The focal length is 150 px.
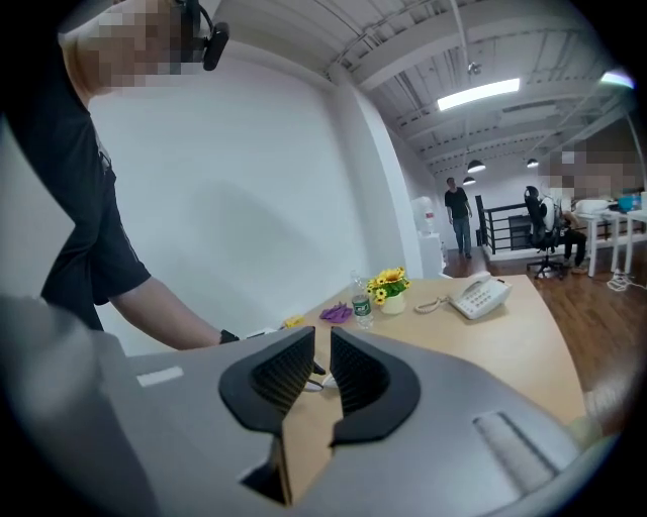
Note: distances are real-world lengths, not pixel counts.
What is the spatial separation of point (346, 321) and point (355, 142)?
135.8cm

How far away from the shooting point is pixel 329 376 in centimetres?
34.9

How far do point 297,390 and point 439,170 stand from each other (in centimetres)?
566.4

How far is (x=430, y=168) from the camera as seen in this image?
3.789 m

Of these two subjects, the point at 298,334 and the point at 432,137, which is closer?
the point at 298,334

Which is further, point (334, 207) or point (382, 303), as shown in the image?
point (334, 207)

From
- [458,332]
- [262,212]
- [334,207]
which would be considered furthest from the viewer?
[334,207]

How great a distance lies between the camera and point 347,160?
3.834 feet

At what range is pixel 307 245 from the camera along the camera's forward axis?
849 millimetres

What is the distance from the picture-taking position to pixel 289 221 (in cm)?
78.6

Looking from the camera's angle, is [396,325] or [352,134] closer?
[396,325]

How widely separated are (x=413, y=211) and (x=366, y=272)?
3.462 ft

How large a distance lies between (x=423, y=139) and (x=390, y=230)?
3.612 m

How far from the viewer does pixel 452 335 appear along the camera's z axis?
0.342m

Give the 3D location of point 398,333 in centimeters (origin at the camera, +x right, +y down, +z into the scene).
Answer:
(24.6, 26.4, 44.7)

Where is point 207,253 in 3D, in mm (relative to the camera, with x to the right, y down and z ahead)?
(-466, -3, 520)

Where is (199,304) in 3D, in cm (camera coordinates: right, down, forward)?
(-48.6, 19.3, 47.9)

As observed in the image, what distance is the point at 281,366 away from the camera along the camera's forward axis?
70 mm

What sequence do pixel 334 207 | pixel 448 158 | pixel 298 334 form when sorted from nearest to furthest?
1. pixel 298 334
2. pixel 334 207
3. pixel 448 158

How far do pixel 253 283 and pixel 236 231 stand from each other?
0.238 meters

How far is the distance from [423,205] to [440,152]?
328.4 centimetres

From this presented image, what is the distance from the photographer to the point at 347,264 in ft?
3.446

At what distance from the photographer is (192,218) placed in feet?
1.588
